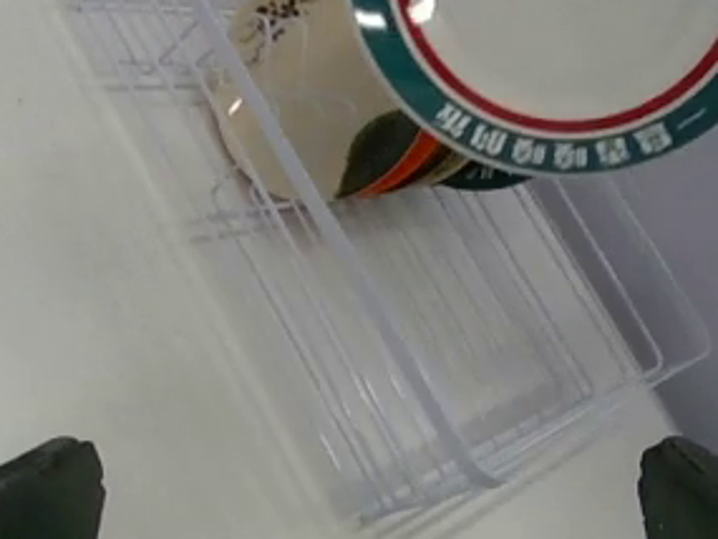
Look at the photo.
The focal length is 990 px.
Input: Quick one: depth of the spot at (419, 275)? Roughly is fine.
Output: Around 70 centimetres.
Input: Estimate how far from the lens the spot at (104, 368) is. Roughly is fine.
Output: Around 49 centimetres.
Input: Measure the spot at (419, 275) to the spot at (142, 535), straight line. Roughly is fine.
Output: Around 31 centimetres.
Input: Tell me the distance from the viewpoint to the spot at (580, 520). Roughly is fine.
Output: Around 67 centimetres.
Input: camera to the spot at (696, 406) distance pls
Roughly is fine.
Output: Around 86 centimetres.
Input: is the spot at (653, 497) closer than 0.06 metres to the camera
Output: No.
